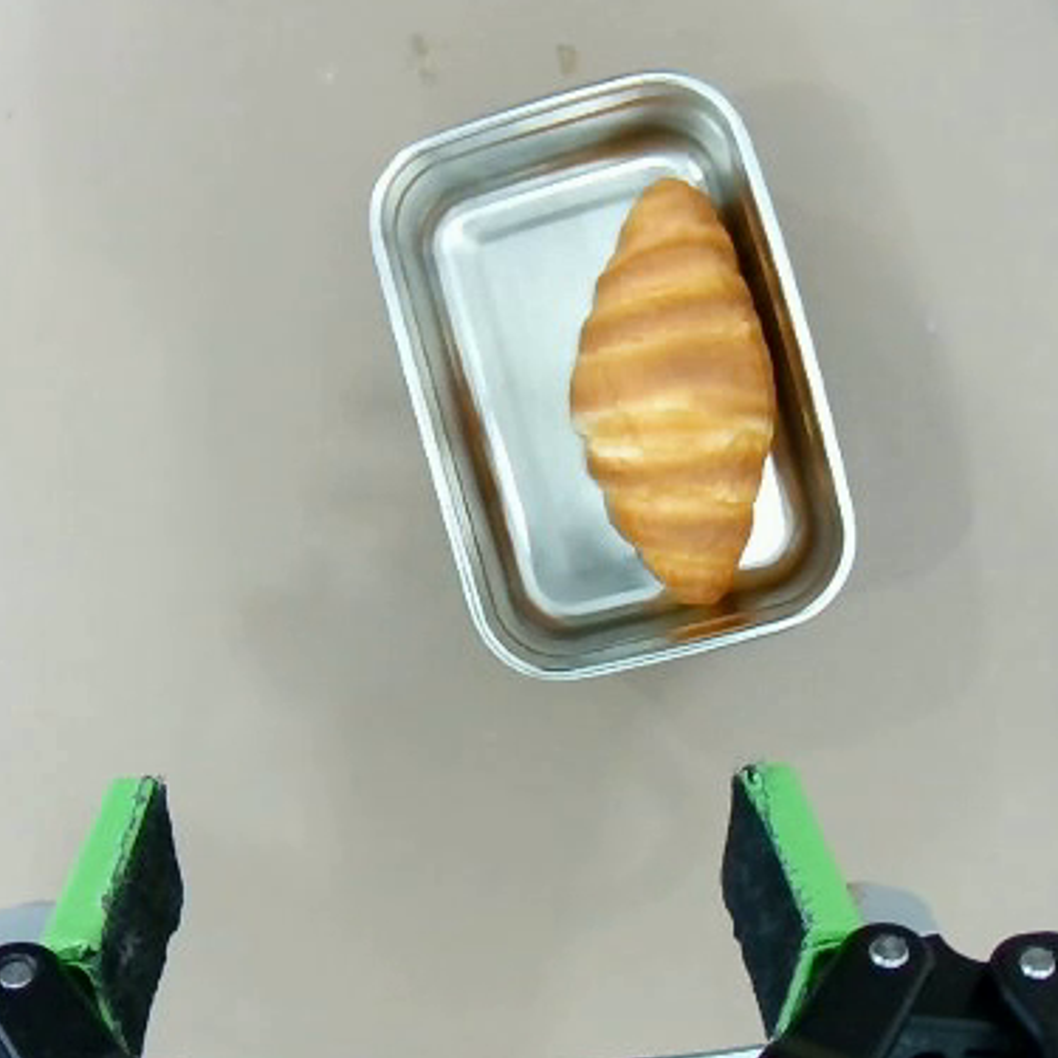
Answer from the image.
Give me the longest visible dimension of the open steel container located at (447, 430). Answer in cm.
My estimate is 19.1 cm.
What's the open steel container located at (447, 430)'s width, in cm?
Probably around 12.8 cm.
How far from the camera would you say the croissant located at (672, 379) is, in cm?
About 32.3 cm.
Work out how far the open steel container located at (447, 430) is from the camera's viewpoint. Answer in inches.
Somewhere near 13.6 in.
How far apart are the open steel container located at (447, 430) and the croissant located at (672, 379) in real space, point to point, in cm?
Approximately 7.7 cm.
